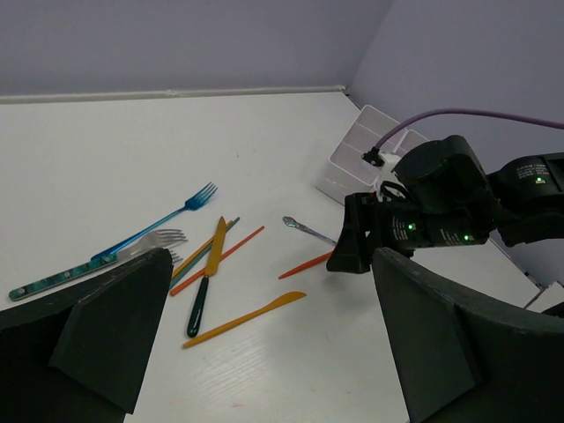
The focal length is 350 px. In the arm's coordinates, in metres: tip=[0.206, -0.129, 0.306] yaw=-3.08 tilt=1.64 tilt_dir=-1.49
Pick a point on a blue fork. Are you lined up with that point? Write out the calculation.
Blue fork: pixel (198, 200)
Going straight down, the gripper lands at: (188, 418)
Error right in the picture ≈ -0.039 m, after correcting for the viewing angle (in raw pixels, the point is right of the landing spot)
Error up in the picture ≈ 0.304 m
Picture right, in the arm's axes = (cos(yaw), sin(yaw)) = (cos(-3.08), sin(-3.08)) = (-0.998, -0.062)
Picture up, in the arm's axes = (-sin(yaw), cos(yaw)) = (0.062, -0.998)
Move = error right × picture right + error up × picture up = -0.039 × (-0.998, -0.062) + 0.304 × (0.062, -0.998) = (0.058, -0.301) m
Goal = tip + move = (0.206, -0.129) + (0.058, -0.301) = (0.264, -0.430) m
Length of the move = √(0.058² + (-0.301)²) = 0.307 m
Lined up (within 0.02 m)? 0.307 ≥ 0.02, so no
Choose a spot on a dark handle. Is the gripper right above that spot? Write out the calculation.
Dark handle: pixel (195, 322)
Going straight down, the gripper lands at: (188, 418)
Error right in the picture ≈ -0.011 m, after correcting for the viewing angle (in raw pixels, the point is right of the landing spot)
Error up in the picture ≈ 0.102 m
Picture right, in the arm's axes = (cos(yaw), sin(yaw)) = (cos(-3.08), sin(-3.08)) = (-0.998, -0.062)
Picture up, in the arm's axes = (-sin(yaw), cos(yaw)) = (0.062, -0.998)
Move = error right × picture right + error up × picture up = -0.011 × (-0.998, -0.062) + 0.102 × (0.062, -0.998) = (0.017, -0.101) m
Goal = tip + move = (0.206, -0.129) + (0.017, -0.101) = (0.223, -0.230) m
Length of the move = √(0.017² + (-0.101)²) = 0.102 m
Lined up (within 0.02 m)? 0.102 ≥ 0.02, so no
